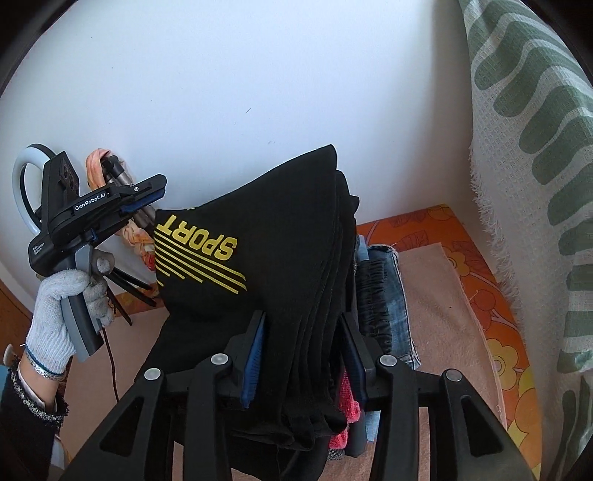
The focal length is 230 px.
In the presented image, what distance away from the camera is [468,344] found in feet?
0.661

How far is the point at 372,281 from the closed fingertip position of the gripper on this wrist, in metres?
0.120

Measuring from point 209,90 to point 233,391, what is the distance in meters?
0.337

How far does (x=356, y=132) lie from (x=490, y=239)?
26.9 cm

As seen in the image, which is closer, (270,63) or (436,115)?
(270,63)

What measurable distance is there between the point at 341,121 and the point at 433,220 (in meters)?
0.224

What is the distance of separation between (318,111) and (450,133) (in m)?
0.213

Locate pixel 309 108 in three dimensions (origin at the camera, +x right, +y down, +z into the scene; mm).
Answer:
(15, -200, 263)

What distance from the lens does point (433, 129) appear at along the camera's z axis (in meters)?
0.266

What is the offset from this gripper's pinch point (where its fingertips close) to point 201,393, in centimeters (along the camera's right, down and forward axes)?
(-3.0, 0.5, -7.3)

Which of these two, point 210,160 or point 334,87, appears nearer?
point 334,87

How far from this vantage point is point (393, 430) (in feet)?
0.139

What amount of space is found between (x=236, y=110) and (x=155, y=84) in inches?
5.53

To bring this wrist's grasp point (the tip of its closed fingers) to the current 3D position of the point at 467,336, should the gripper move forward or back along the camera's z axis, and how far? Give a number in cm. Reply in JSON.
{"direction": "forward", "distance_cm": 7.9}

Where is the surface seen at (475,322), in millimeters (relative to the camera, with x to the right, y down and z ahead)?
(219, 80, 214)

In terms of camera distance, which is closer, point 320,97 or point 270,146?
point 320,97

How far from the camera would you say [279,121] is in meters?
0.277

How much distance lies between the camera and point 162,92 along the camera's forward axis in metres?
0.225

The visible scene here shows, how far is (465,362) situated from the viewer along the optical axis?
0.623 ft

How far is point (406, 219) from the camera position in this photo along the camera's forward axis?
367mm

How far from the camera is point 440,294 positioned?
25.8cm

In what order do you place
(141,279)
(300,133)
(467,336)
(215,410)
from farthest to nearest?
(141,279) → (300,133) → (467,336) → (215,410)

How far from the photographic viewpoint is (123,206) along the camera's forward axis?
0.803 feet

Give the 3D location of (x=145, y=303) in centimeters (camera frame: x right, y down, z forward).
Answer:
(-38.7, 11.7, 48.3)

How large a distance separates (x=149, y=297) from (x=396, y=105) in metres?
0.619

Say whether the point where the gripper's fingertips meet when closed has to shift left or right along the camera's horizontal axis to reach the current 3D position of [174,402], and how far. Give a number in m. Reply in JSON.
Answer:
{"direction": "left", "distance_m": 0.045}

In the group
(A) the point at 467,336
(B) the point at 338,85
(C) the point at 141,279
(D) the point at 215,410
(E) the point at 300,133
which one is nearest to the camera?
(D) the point at 215,410
